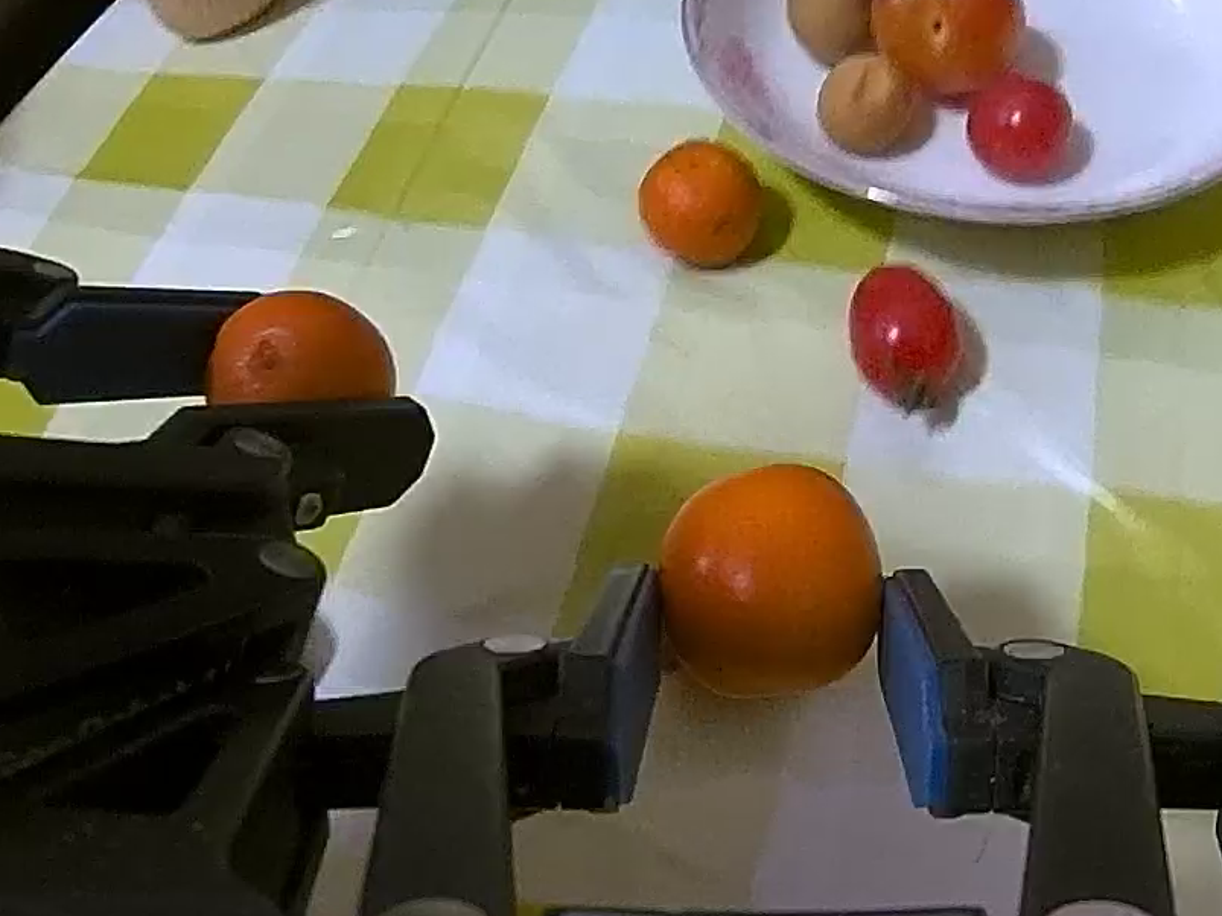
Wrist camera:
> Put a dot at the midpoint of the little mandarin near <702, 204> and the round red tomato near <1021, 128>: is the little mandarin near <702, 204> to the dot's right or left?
left
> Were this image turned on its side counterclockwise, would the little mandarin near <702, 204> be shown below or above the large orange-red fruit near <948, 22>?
below
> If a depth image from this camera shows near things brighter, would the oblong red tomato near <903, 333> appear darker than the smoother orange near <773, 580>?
yes
